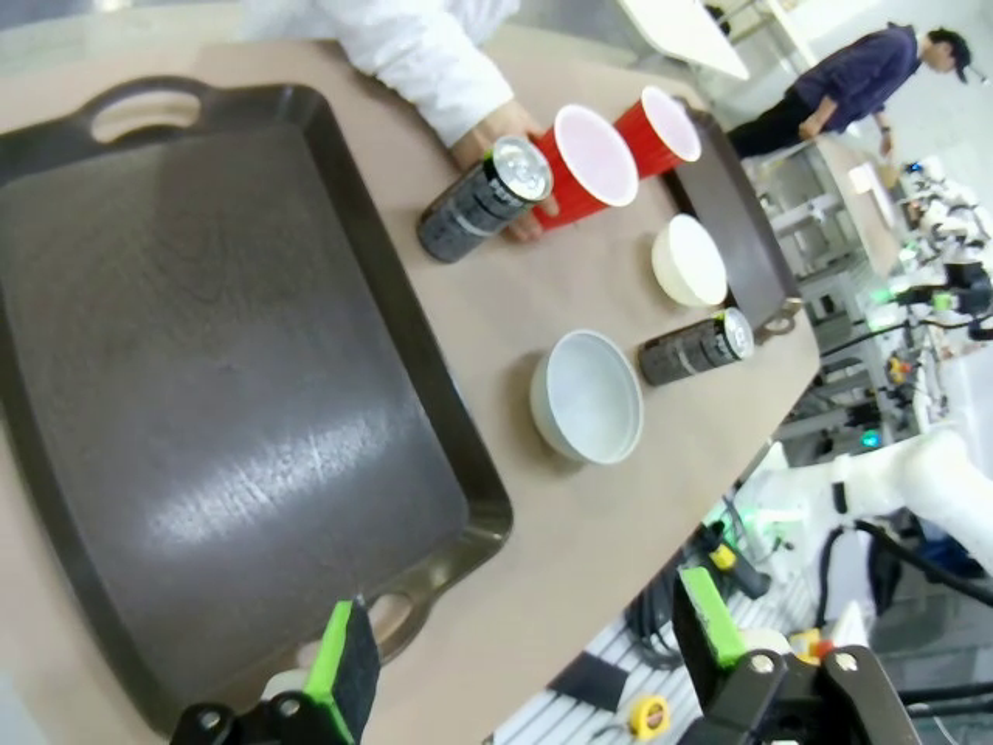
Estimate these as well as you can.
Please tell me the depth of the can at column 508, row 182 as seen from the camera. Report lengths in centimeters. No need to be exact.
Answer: 36 centimeters
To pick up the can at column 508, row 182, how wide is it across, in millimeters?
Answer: 47 millimeters
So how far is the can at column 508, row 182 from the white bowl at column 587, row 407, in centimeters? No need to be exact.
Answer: 23 centimeters
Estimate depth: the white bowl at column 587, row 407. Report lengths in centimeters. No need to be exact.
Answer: 50 centimeters
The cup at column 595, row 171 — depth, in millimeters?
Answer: 442 millimeters
